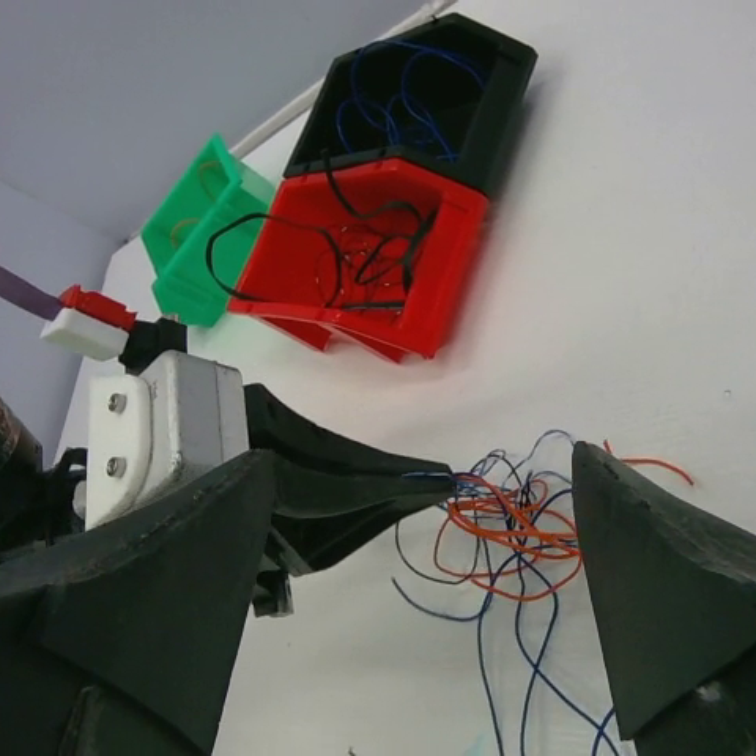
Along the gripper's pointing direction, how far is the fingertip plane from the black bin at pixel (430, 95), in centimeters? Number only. 41.4
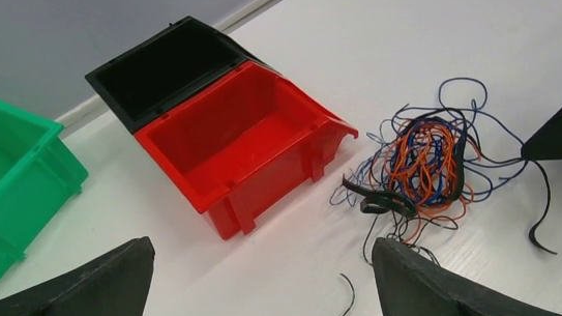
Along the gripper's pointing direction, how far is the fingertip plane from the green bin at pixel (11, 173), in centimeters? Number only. 17.5
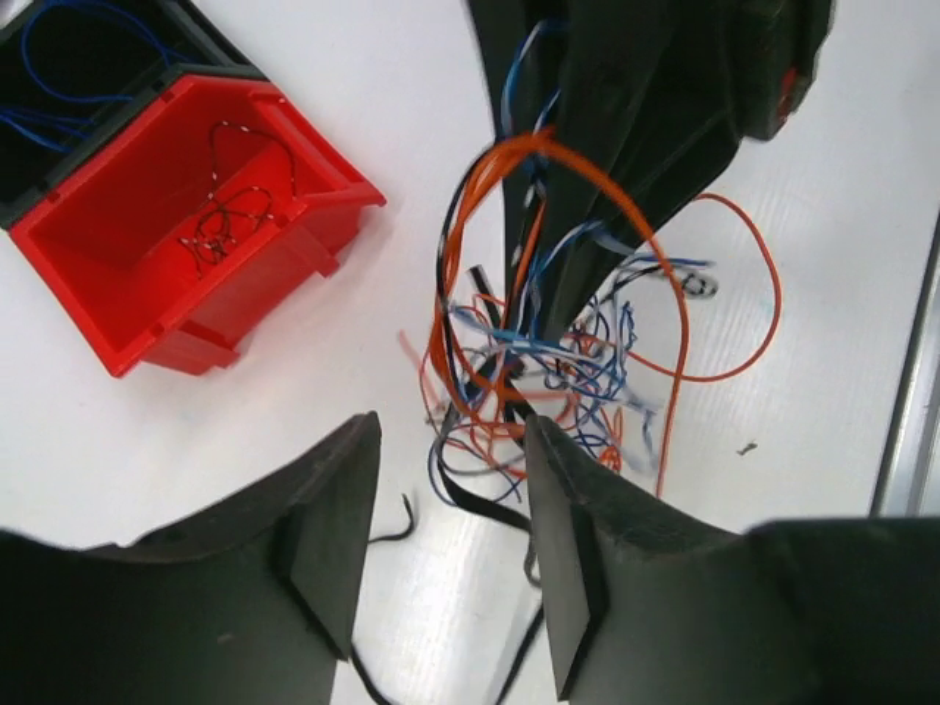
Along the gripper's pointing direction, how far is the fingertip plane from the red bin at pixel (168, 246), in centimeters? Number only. 23.3
